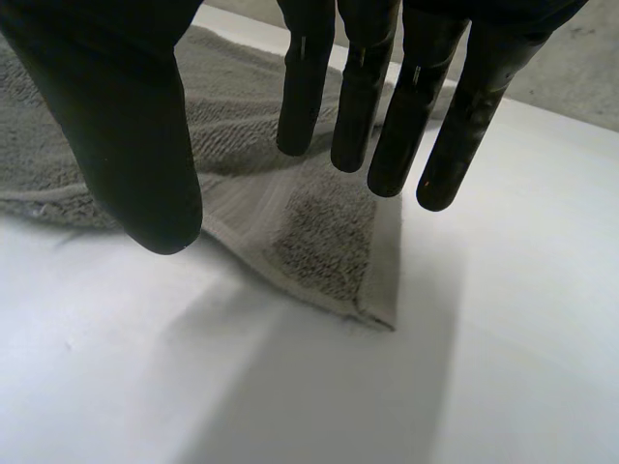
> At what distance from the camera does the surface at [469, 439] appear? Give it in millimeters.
~183mm.
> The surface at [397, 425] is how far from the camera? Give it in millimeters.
~182mm.
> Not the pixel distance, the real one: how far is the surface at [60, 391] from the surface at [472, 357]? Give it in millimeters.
~210mm.
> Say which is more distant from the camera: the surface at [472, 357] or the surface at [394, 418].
The surface at [472, 357].
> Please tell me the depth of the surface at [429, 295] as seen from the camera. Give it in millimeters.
~240mm.
